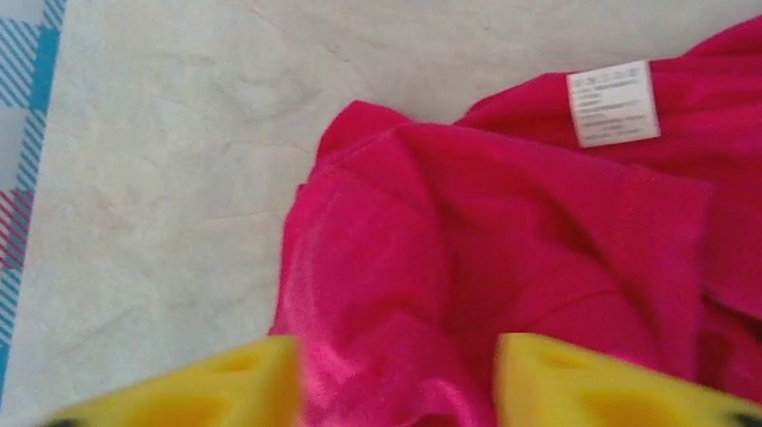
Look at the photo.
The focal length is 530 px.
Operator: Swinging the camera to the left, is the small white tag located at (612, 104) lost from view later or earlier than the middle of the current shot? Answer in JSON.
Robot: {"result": "earlier"}
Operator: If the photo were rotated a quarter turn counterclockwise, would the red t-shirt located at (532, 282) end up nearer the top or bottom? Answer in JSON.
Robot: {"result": "top"}
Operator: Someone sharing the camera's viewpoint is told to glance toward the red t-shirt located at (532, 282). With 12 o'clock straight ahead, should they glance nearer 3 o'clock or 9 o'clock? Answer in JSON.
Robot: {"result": "3 o'clock"}
